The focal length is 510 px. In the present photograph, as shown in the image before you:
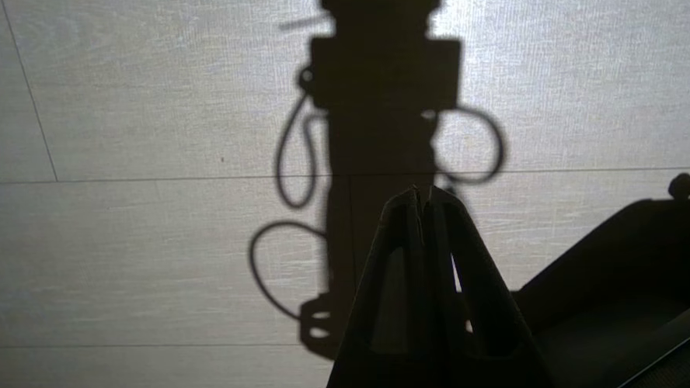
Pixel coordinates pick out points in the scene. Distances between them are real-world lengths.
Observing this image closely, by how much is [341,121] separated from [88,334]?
0.382m

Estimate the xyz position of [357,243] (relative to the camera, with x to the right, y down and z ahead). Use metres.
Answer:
(0.013, 0.050, 0.506)

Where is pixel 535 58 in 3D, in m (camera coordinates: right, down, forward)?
(0.165, -0.117, 0.433)

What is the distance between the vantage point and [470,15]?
0.425m

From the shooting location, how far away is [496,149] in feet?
1.519

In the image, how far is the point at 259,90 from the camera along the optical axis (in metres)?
0.462

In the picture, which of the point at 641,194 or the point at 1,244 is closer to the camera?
the point at 641,194

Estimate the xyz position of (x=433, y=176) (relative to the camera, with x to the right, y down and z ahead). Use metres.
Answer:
(0.084, -0.016, 0.476)

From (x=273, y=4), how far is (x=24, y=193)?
1.029ft

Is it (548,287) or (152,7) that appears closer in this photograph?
(152,7)

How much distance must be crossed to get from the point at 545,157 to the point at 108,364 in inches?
21.01

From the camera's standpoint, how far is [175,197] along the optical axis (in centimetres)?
50.6

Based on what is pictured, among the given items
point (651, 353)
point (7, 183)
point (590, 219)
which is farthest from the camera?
point (7, 183)

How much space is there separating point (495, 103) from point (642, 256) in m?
0.221

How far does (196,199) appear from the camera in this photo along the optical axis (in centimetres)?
50.5

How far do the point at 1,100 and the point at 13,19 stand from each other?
7.6 centimetres

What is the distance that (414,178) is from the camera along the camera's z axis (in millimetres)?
479

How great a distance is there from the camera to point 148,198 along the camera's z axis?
50.9cm

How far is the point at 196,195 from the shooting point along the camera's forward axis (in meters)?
0.503

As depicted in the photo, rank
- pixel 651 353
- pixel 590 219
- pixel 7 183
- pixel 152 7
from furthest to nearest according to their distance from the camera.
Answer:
pixel 7 183
pixel 590 219
pixel 152 7
pixel 651 353

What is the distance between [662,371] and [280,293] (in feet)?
1.167

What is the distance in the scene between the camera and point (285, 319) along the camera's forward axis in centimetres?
54.6
